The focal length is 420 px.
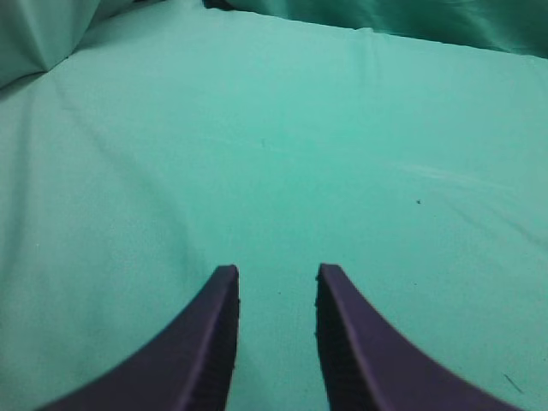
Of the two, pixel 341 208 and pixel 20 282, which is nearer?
pixel 20 282

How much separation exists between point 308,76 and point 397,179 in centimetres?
19.2

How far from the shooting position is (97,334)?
0.803 ft

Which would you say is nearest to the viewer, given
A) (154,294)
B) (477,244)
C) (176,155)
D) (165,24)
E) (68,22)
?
(154,294)

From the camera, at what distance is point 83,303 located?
25.9 centimetres

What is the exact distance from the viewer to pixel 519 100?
19.66 inches

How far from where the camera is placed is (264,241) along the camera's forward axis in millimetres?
306

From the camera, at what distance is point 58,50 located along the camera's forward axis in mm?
466

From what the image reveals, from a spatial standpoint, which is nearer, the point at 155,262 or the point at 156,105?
the point at 155,262

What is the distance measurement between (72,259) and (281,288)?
0.461 ft

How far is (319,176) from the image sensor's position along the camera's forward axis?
14.33 inches

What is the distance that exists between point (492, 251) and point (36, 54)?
0.464 meters

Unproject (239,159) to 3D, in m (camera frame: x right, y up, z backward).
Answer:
(-0.031, 0.028, -0.374)

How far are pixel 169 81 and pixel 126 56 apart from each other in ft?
0.248

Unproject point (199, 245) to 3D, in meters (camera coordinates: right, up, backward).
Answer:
(-0.053, -0.038, -0.299)

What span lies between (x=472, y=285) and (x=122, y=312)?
230mm

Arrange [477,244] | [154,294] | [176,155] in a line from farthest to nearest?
[176,155]
[477,244]
[154,294]

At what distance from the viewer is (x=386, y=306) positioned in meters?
0.271

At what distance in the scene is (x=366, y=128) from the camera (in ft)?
1.403

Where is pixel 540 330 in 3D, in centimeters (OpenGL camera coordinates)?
(16.7, -8.7, -26.6)

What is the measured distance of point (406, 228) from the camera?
12.84 inches

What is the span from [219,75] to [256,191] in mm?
196
